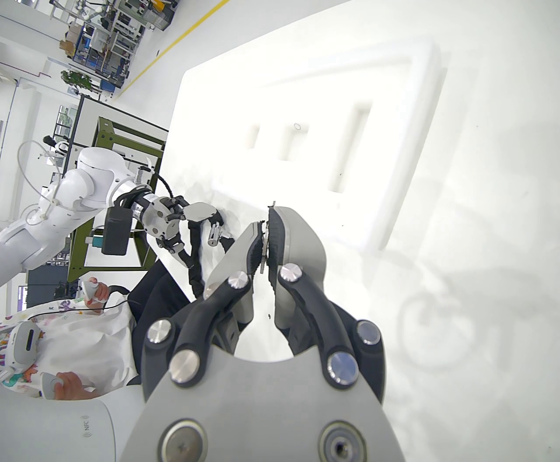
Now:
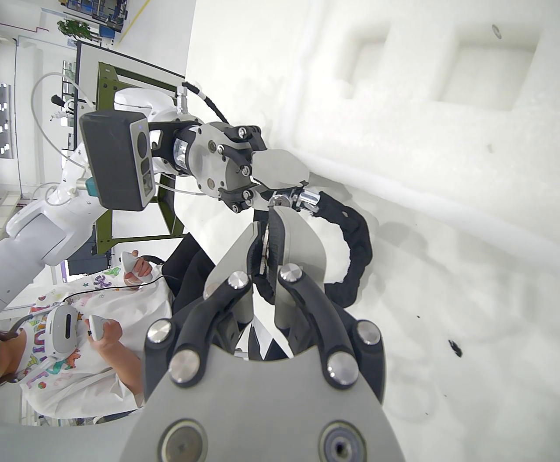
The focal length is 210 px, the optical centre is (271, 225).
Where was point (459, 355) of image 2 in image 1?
hidden
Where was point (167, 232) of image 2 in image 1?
[138, 264]
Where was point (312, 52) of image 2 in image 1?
[234, 133]
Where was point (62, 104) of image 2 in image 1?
[53, 144]
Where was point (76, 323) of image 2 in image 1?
[37, 340]
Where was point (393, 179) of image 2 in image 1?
[262, 198]
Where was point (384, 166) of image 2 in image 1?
[260, 192]
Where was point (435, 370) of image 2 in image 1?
hidden
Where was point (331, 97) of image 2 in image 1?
[241, 157]
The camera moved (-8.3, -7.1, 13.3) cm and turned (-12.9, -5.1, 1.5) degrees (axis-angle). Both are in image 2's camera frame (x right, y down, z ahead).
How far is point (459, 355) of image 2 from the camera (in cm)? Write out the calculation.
Same point in image 1: hidden, so can't triangulate
Depth ≈ 16.1 cm
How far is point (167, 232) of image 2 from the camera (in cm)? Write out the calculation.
Same point in image 1: (138, 264)
Lens distortion: small
Without the rotation = (138, 264) rotated by (12.9, 5.1, -1.5) degrees = (165, 219)
Shift in y = 219 − 232 = -13 px
Pixels from centre = 219 − 225 = -6 px
Depth = (focal length × move down − pixels from centre × move ahead) / shift = (210 × (-7.1) − (-6) × 13.3) / (-13) = (-1491 − (-79.8)) / (-13) = -1411.2 / (-13) = 108.6 cm
